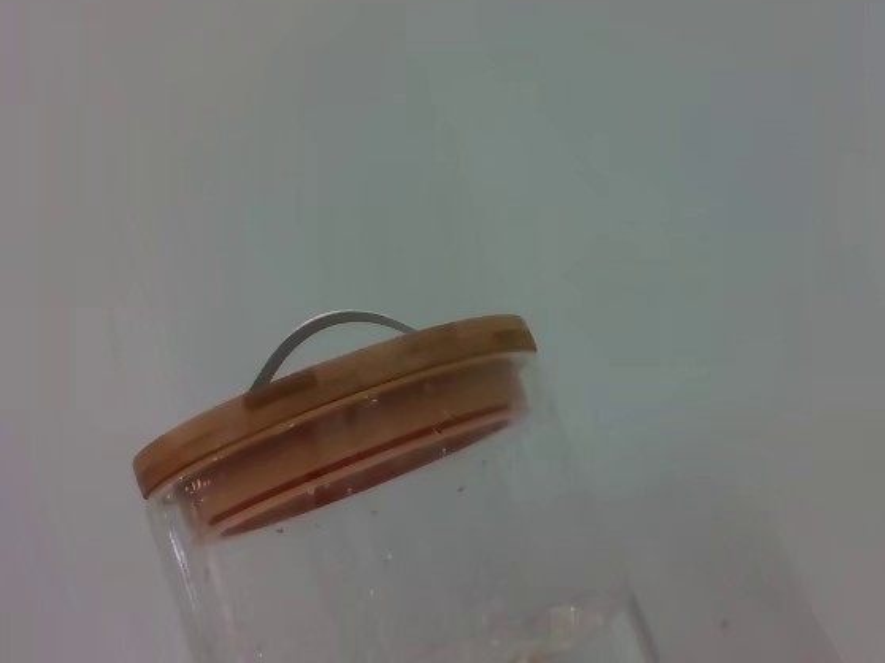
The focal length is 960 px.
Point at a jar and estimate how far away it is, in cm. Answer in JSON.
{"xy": [383, 505], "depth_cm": 30.9}
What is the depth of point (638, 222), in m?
0.422
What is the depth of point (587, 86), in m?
0.426
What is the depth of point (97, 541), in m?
0.378
